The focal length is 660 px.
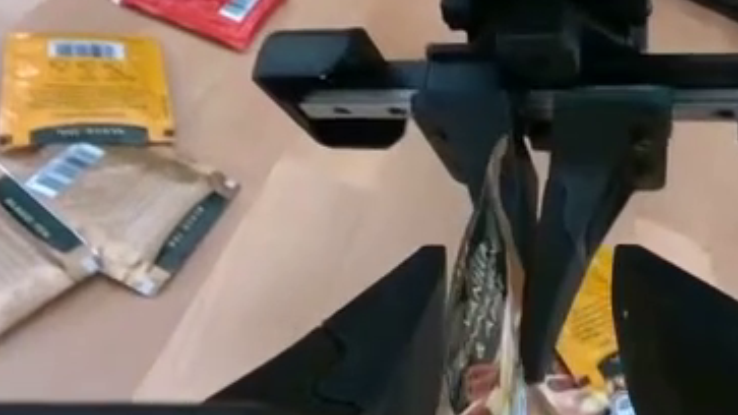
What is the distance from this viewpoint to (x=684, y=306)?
0.251 feet

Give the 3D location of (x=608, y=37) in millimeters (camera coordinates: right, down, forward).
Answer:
(69, -49, 180)

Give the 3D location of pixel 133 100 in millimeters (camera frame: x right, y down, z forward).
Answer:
(-106, -49, 316)

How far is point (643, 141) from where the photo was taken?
175 mm

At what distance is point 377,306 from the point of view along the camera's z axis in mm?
80

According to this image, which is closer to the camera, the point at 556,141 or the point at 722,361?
the point at 722,361

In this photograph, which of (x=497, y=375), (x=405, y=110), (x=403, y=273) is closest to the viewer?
(x=403, y=273)

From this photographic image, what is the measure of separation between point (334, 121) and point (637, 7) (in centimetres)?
11.1

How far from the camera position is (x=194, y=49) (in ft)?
1.171

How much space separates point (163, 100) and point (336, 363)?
279mm

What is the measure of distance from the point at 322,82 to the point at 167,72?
0.162m

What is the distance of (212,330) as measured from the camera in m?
0.263

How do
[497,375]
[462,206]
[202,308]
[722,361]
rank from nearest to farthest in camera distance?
[722,361], [497,375], [202,308], [462,206]

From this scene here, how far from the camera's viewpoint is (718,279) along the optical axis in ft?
1.118

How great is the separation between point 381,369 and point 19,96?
0.287 metres

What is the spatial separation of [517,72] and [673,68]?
45 mm

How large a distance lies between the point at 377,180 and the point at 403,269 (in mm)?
238

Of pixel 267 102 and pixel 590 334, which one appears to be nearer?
pixel 590 334

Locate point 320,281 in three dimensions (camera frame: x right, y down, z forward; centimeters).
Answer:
(-1.9, 3.1, 28.6)

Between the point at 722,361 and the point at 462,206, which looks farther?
the point at 462,206

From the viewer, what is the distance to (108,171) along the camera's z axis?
29.0 centimetres

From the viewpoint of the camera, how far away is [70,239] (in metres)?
0.266

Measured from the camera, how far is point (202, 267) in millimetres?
279
